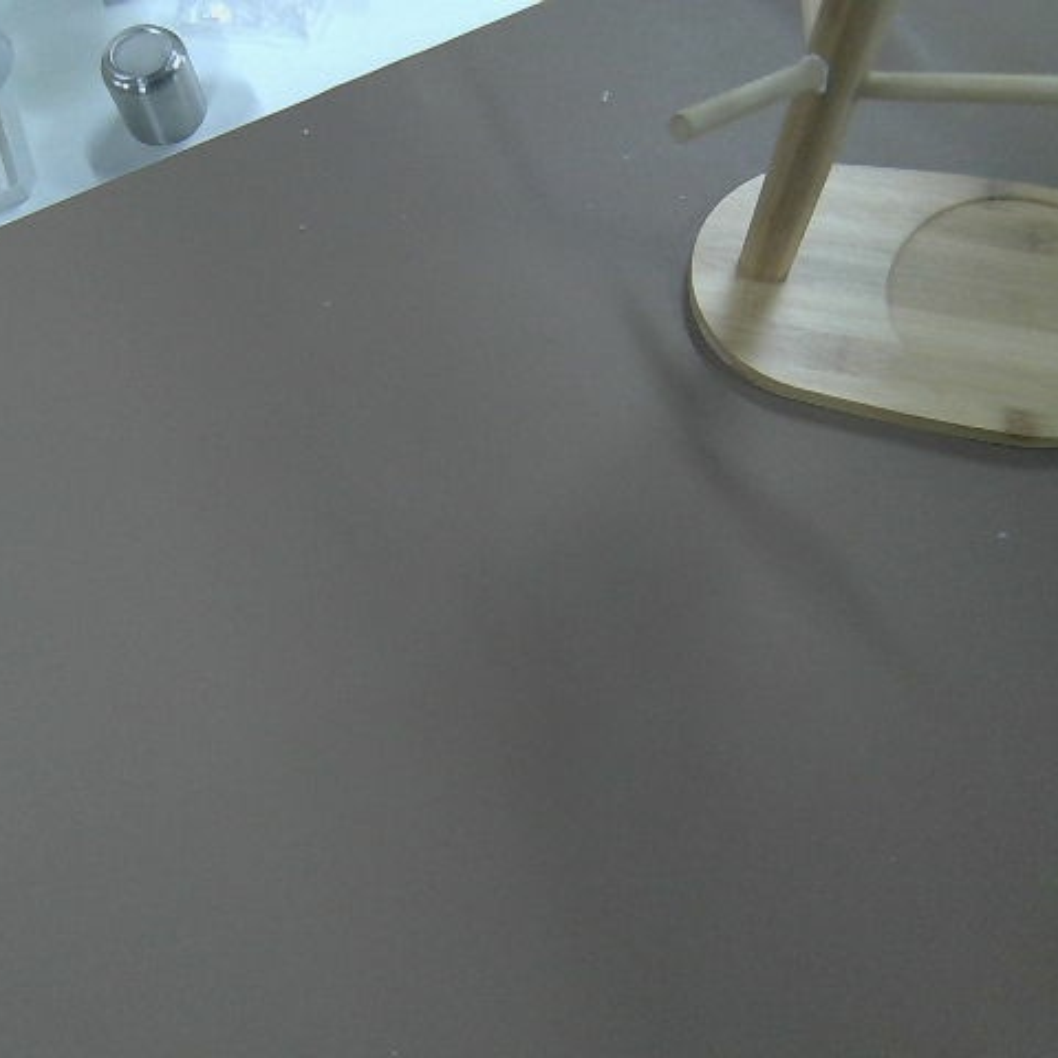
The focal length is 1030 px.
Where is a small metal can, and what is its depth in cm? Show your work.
Location: (146, 67)
Opposite edges: (117, 103), (192, 66)
Size in the image = sqrt((192 - 117)**2 + (103 - 66)**2) = 84 px
Physical size ~ 5.7 cm
Depth = focal length * physical size / size in the image = 1030 * 5.7 / 84 = 69.9 cm
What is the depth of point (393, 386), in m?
0.494
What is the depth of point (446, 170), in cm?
53.8
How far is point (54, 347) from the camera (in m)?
0.521
